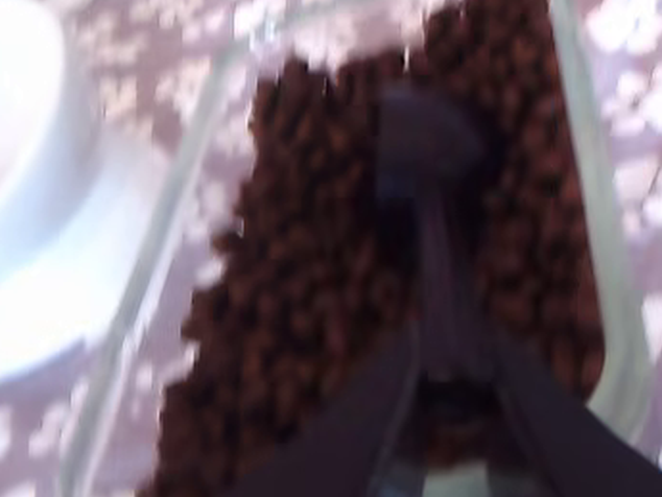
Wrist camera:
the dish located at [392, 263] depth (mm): 212
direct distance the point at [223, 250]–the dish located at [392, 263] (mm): 53
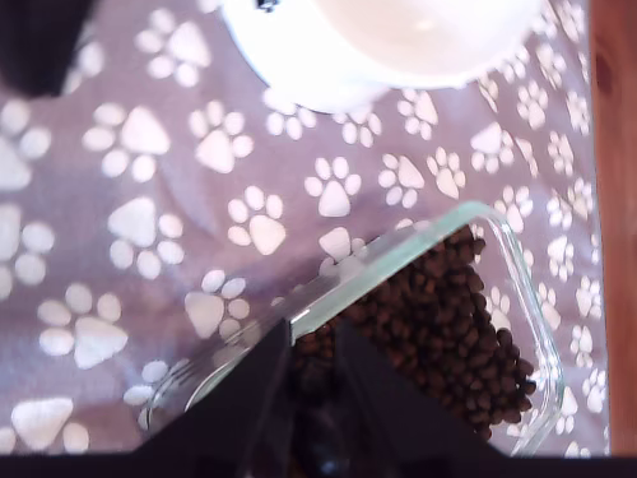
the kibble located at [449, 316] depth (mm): 284
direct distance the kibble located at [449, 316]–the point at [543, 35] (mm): 250
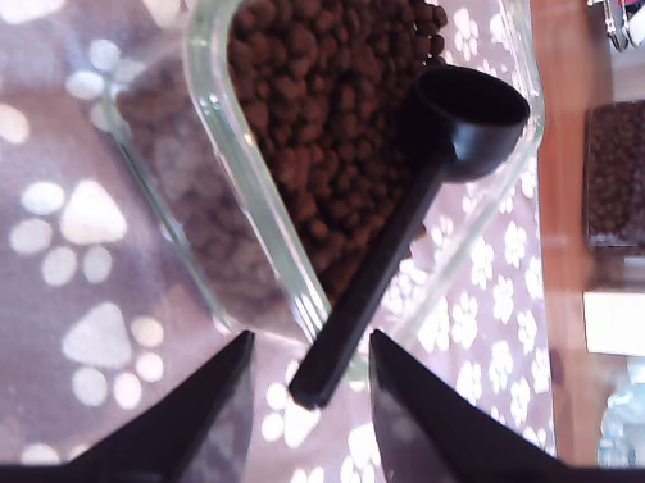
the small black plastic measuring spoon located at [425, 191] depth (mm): 182
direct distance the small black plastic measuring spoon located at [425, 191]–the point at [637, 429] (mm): 470
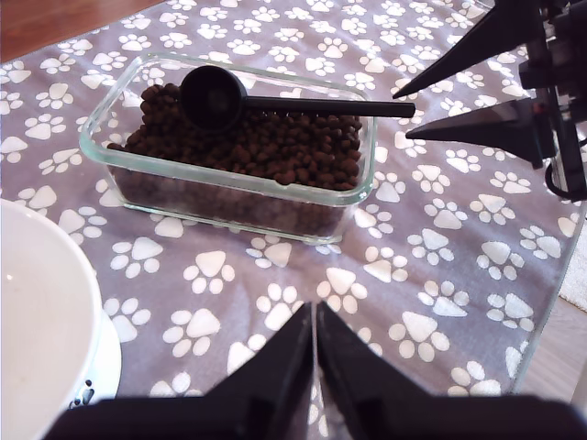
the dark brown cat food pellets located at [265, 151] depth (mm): 294
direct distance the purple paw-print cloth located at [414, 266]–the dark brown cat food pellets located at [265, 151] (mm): 133
